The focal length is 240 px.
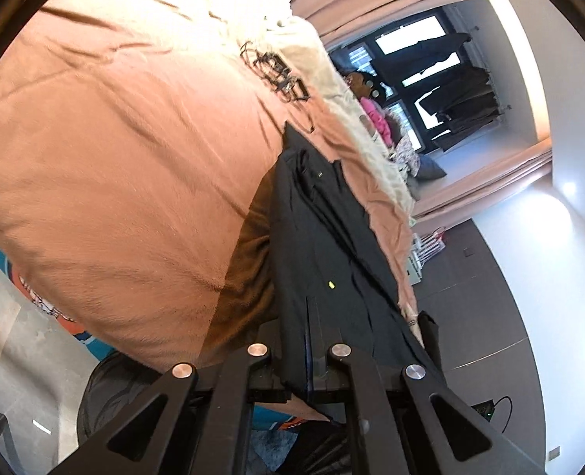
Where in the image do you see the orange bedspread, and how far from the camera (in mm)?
(121, 164), 150 mm

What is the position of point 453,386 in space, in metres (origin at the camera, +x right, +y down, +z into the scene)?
(1.125, 1.043, 1.172)

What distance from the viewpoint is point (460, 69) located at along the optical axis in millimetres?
1432

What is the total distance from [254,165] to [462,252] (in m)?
2.175

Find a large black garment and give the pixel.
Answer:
(329,250)

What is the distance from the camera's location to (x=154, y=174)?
0.177 meters

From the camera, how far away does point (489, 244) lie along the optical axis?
1649 millimetres

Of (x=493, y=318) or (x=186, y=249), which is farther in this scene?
(x=493, y=318)

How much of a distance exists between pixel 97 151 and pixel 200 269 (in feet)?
0.426

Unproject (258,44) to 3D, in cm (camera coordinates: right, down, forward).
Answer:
(-11.9, -65.0, 62.1)

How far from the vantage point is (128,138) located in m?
0.162

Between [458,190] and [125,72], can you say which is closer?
[125,72]

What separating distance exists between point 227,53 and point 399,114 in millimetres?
2400

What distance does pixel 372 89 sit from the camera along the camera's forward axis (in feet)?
6.057

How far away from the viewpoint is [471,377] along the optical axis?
1.123 meters

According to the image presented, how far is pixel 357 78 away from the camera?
1.664m

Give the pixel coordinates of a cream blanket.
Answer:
(337,105)

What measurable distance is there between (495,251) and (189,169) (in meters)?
2.325

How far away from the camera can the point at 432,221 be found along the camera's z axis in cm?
184.5

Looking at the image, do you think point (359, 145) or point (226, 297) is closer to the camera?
point (226, 297)
